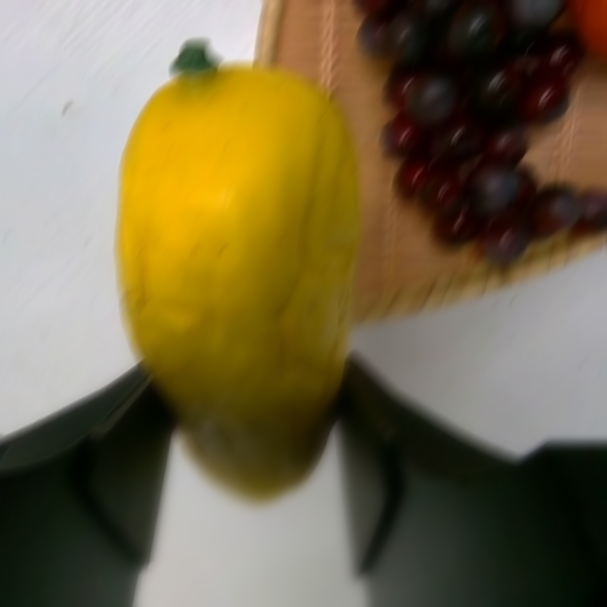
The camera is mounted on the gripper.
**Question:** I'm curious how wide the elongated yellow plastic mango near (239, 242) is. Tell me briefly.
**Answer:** The elongated yellow plastic mango near (239, 242) is approximately 48 mm in width.

